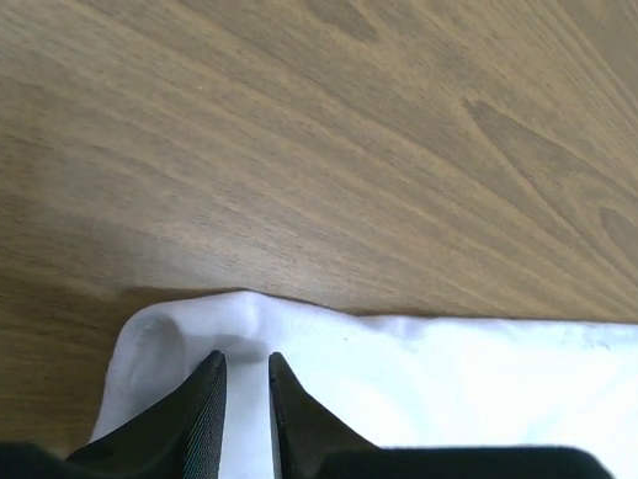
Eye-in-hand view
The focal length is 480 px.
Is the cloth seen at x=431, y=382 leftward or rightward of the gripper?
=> I'd say right.
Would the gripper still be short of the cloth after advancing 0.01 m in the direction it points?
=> yes
